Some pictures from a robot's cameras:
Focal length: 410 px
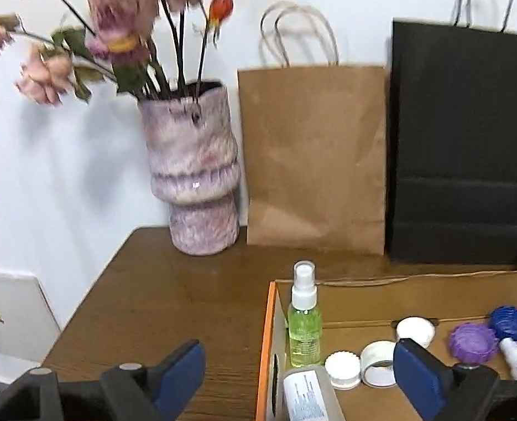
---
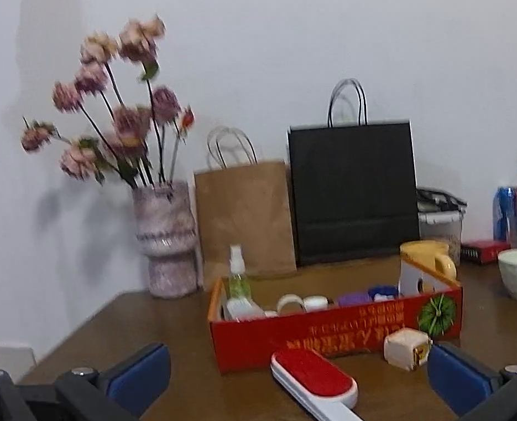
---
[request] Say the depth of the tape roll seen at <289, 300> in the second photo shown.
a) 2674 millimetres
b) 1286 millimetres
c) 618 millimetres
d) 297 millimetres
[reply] c)
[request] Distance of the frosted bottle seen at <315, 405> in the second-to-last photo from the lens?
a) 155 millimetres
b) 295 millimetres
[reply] b)
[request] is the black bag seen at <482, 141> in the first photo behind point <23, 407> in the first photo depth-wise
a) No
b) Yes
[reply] b)
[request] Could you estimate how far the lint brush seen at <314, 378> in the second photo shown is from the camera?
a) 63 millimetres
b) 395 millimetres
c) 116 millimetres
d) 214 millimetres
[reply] b)
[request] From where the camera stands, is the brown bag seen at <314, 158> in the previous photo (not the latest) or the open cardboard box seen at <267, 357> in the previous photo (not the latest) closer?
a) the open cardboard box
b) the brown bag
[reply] a)
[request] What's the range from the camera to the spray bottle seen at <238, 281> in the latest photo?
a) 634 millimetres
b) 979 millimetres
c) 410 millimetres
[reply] a)
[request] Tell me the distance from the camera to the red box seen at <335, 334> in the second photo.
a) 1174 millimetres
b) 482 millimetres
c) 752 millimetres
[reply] b)
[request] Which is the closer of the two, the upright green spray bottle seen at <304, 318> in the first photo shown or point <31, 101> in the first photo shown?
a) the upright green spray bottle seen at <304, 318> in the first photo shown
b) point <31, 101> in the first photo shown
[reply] a)
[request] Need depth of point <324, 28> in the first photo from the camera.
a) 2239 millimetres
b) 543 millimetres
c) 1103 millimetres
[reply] b)
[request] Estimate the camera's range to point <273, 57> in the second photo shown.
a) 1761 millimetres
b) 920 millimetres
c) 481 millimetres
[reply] b)
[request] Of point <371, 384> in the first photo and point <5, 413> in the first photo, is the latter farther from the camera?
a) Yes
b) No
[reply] b)
